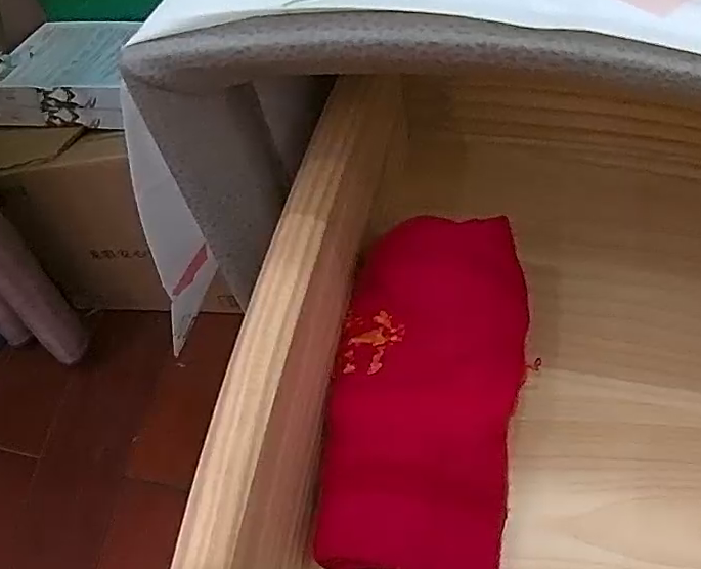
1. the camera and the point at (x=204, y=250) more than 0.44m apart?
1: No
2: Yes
1: No
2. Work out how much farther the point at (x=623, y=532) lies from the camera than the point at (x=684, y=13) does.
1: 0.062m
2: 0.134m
1: 0.062m
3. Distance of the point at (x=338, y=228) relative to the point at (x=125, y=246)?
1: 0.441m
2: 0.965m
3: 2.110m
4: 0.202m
1: 0.441m
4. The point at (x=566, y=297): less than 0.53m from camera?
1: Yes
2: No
1: Yes
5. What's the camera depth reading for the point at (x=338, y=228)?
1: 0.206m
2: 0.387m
1: 0.206m
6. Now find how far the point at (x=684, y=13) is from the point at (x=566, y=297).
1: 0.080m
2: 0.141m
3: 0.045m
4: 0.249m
2: 0.141m
